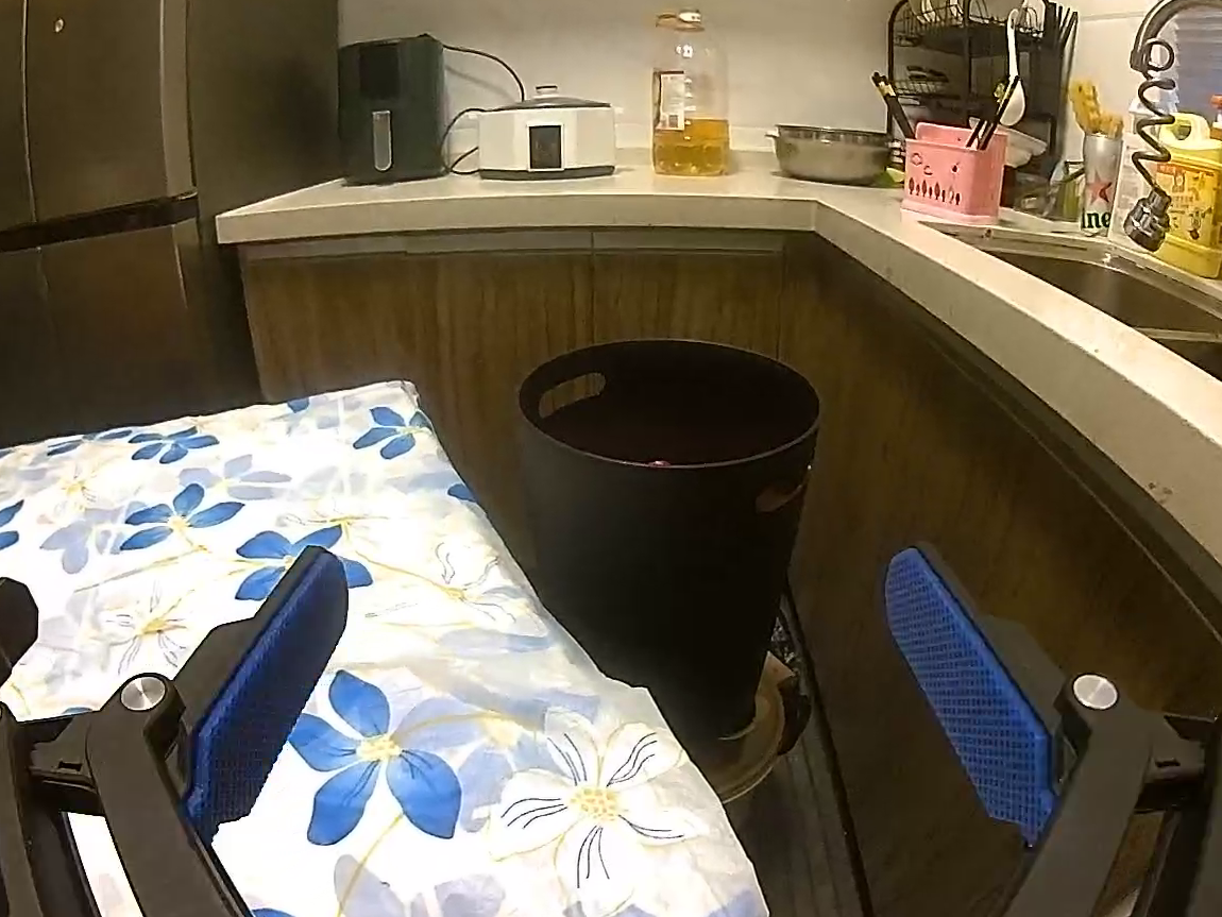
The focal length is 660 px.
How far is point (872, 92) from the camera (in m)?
1.375
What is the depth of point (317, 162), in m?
1.296
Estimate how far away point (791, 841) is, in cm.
68.9
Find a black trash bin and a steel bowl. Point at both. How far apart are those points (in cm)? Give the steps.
Black trash bin: at (663, 486), depth ≈ 37.9 cm
Steel bowl: at (817, 155), depth ≈ 121.7 cm
Gap across the image ≈ 62.9 cm
Depth gap = 121.7 − 37.9 = 83.8 cm
Distance = √(gap across the image² + depth gap²) = √(62.9² + 83.8²) = 104.8 cm
